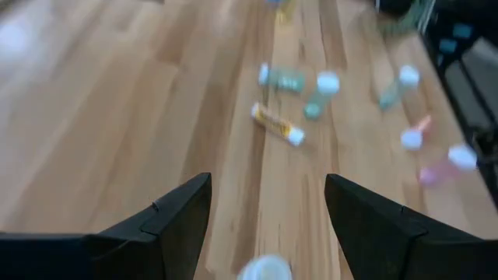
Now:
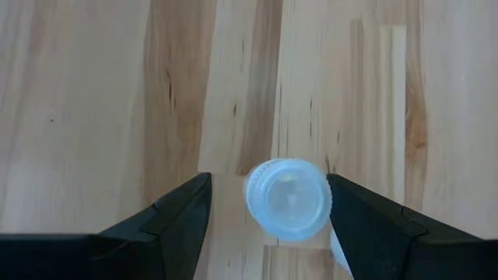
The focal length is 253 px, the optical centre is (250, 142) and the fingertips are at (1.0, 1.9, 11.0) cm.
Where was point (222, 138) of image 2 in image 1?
[223, 245]
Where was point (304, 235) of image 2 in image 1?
out of view
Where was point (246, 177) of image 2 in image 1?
[238, 276]
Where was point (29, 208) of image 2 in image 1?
out of view
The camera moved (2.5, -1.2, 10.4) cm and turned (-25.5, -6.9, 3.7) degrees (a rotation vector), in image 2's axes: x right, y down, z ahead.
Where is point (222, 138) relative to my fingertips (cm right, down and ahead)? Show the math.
In image 1: (223, 245)
Lens distortion: small
Without the rotation = (223, 245) rotated by (25.5, 6.9, -3.7) degrees = (258, 127)
Shift in x = 258 - 222 = 36 px
Pixels from centre = 258 - 250 = 8 px
Depth = (focal length * move right - pixels from centre * move ahead) / shift = (253 * 2.5 - 8 * 10.4) / 36 = (632.5 - 83.2) / 36 = 549.3 / 36 = 15.3 cm
Right of the camera = (x - centre x) * depth / focal length = (222 - 250) * 15.3 / 253 = -1.7 cm
Down from the camera = (y - centre y) * depth / focal length = (138 - 142) * 15.3 / 253 = -0.2 cm
From the fingertips = (right, down, depth) - fingertips = (-1.7, -0.2, 15.3) - (1.0, 1.9, 11.0) = (-2.7, -2.1, 4.3) cm
Would the fingertips close on that exact spot? no
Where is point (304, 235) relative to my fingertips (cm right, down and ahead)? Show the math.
In image 1: out of view, so can't triangulate
Estimated depth: about 11.4 cm
Right of the camera = (x - centre x) * depth / focal length = (304 - 250) * 11.4 / 253 = 2.4 cm
Down from the camera = (y - centre y) * depth / focal length = (235 - 142) * 11.4 / 253 = 4.2 cm
From the fingertips = (right, down, depth) - fingertips = (2.4, 4.2, 11.4) - (1.0, 1.9, 11.0) = (1.4, 2.3, 0.4) cm
Would the fingertips close on that exact spot? no
